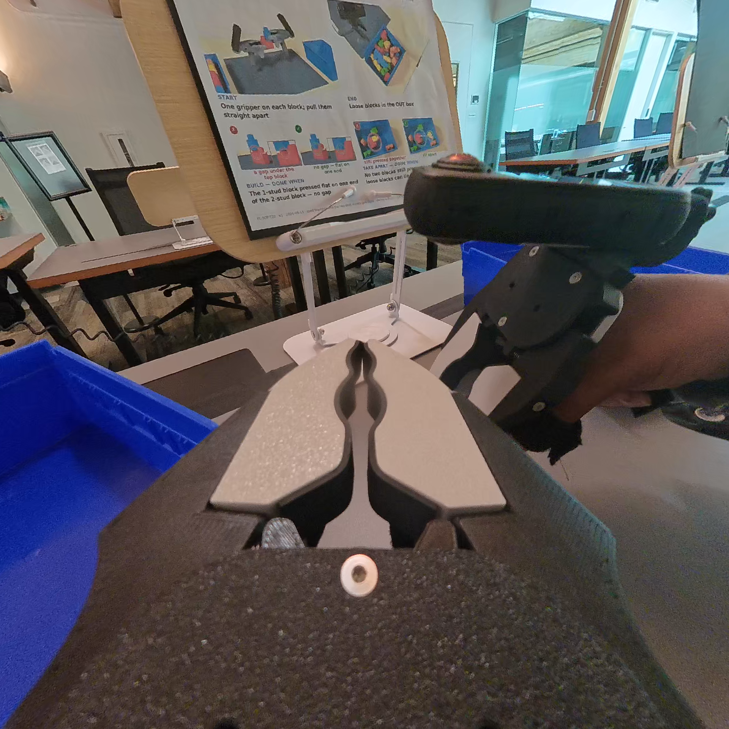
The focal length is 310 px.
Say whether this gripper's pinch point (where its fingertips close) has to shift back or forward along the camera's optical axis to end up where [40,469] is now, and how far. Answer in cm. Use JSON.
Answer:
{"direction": "forward", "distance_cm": 15.8}

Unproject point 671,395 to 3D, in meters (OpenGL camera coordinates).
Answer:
(0.166, -0.017, -0.166)

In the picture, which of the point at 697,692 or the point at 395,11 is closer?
the point at 697,692

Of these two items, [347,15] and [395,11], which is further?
[395,11]

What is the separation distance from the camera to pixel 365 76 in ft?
1.076

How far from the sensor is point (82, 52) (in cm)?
439.5

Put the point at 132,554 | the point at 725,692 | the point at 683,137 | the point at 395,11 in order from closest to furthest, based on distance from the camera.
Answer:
1. the point at 132,554
2. the point at 725,692
3. the point at 395,11
4. the point at 683,137

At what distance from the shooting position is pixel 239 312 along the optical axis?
2.386 m

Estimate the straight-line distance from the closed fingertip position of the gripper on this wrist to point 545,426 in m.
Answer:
0.107

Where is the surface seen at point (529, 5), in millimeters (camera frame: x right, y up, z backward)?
(2297, 4991, -4248)

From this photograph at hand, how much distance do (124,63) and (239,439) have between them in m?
7.419

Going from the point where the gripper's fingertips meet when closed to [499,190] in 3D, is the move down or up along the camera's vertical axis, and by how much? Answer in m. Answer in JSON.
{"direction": "up", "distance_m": 0.056}

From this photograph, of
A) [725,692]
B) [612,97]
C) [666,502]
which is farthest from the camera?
[612,97]

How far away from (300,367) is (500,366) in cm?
11.6

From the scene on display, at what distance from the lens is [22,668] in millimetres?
177

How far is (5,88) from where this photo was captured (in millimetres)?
4009

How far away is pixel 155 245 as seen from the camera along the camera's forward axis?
4.705 feet

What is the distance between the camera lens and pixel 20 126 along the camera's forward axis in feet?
14.129

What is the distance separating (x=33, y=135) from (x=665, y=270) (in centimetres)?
282.0

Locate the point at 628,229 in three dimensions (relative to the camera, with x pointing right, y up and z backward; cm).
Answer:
(10.8, 5.5, -12.5)

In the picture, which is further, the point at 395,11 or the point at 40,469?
the point at 395,11

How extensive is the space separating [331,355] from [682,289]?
169 millimetres

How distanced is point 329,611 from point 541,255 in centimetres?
18.1

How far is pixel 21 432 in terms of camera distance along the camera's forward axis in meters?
0.305

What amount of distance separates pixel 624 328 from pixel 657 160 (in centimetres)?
571.8

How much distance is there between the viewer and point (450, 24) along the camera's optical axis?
440.7cm

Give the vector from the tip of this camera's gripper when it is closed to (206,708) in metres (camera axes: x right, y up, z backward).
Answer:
(-0.018, -0.051, 0.107)
